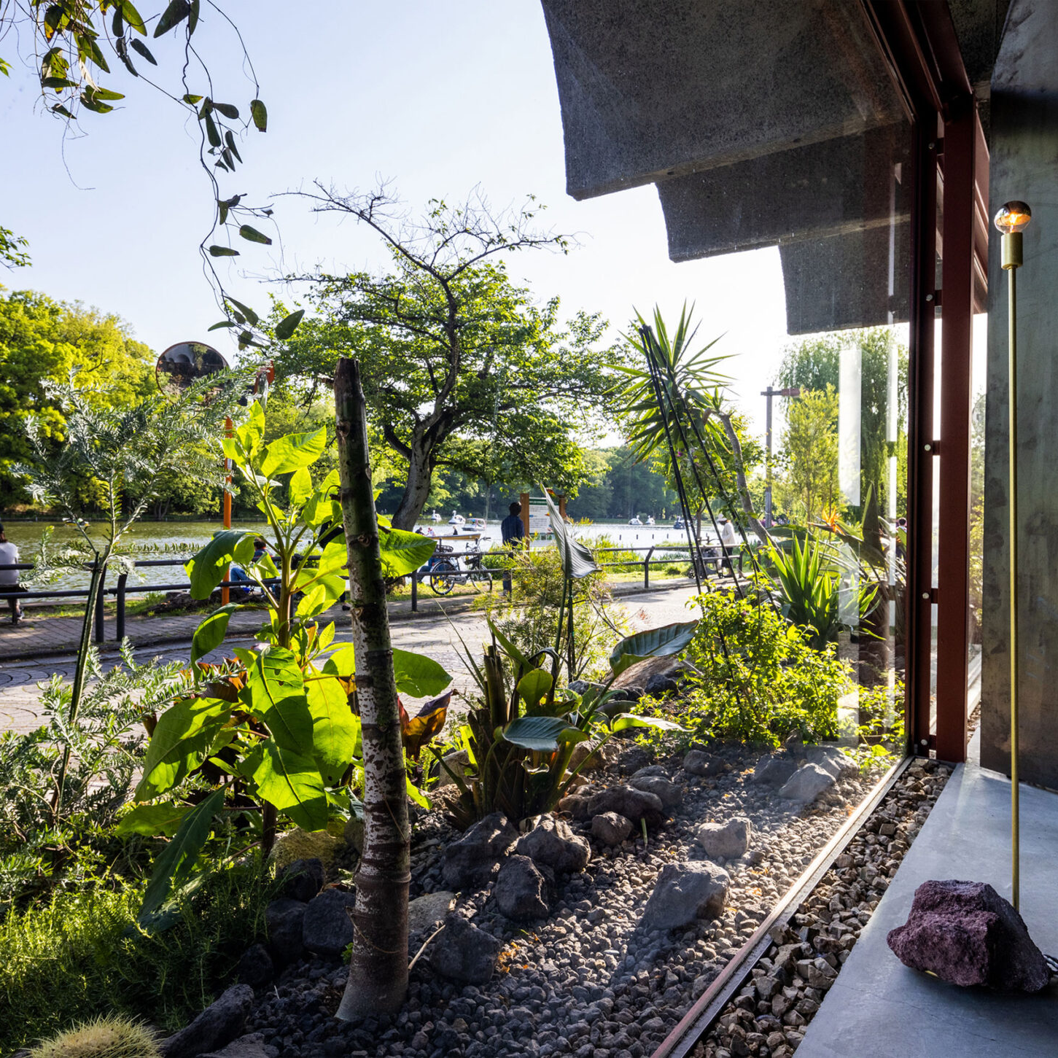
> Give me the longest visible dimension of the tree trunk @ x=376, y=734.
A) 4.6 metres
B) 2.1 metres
B
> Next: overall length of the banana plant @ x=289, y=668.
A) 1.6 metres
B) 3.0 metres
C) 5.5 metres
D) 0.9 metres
A
